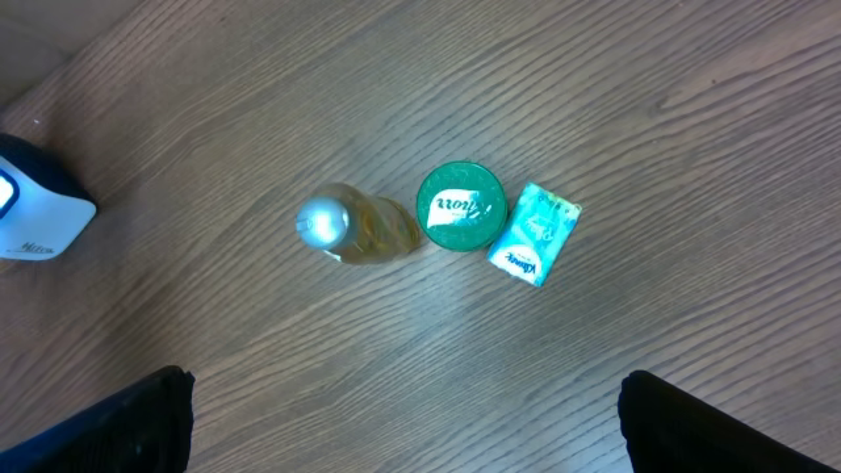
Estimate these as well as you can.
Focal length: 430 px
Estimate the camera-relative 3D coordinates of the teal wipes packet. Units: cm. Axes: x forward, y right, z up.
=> (35.1, 9.1, -1.1)
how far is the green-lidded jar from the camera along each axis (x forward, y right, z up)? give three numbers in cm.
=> (29.9, 3.3, 2.0)
